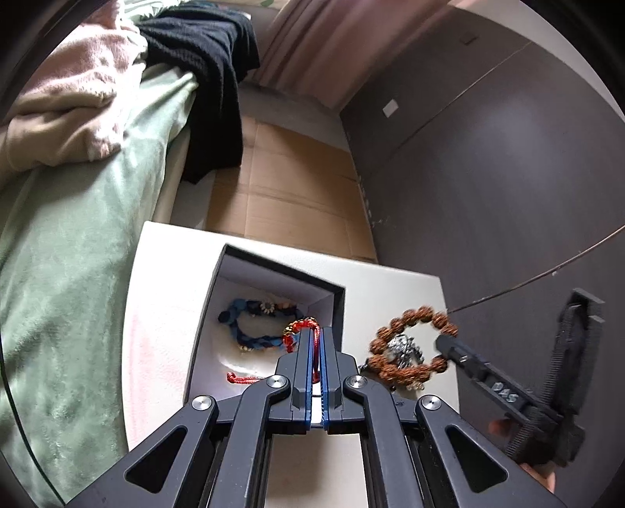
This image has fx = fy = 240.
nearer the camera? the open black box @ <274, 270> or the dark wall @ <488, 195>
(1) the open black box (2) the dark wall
(1) the open black box
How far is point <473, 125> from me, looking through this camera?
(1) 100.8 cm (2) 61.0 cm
(2) 61.0 cm
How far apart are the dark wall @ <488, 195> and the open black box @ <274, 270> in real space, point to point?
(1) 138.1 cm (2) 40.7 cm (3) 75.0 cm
(3) 75.0 cm
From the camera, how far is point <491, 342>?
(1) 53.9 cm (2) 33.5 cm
(1) 53.9 cm
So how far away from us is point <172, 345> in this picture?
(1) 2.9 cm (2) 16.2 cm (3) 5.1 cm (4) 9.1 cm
(2) 16.2 cm
